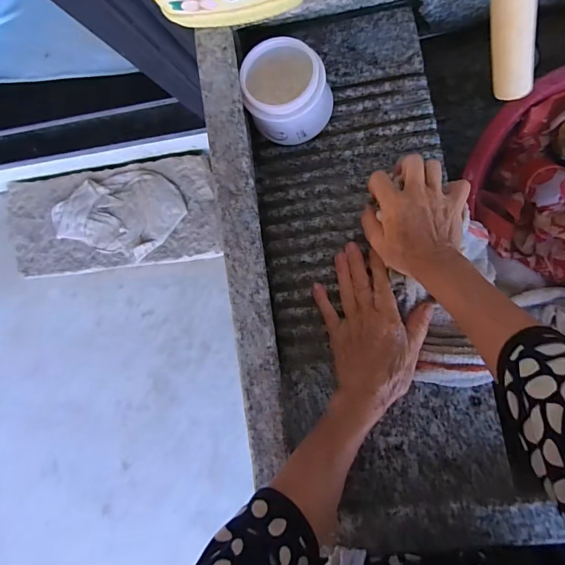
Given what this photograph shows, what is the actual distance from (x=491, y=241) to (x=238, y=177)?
305 mm

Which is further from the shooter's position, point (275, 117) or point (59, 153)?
point (59, 153)

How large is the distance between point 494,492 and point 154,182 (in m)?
0.995

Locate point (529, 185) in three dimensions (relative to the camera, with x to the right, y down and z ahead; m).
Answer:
(0.293, -0.116, 0.470)

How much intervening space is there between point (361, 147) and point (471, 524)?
0.389 metres

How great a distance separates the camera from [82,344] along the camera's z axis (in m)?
1.336

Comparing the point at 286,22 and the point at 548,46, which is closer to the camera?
the point at 286,22

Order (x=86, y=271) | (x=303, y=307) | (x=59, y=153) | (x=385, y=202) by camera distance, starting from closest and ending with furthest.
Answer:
(x=385, y=202) → (x=303, y=307) → (x=59, y=153) → (x=86, y=271)

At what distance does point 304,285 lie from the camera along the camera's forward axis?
484 mm

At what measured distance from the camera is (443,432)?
436 mm

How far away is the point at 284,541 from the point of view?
33.6 centimetres

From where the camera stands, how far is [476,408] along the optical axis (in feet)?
1.410

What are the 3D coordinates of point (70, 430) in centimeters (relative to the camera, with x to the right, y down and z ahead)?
(-60.5, 41.2, 136.6)

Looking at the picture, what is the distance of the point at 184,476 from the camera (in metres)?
1.316

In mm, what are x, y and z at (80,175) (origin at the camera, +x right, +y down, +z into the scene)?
(-546, -303, 1186)

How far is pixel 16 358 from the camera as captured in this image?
1406 millimetres

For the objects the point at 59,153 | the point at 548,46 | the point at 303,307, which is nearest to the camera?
the point at 303,307

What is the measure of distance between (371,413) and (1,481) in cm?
145.1

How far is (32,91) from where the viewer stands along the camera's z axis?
0.994m

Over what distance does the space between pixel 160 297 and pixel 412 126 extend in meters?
0.984

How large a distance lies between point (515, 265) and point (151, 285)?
1033mm

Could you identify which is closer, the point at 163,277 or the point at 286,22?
the point at 286,22

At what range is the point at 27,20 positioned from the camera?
1012mm
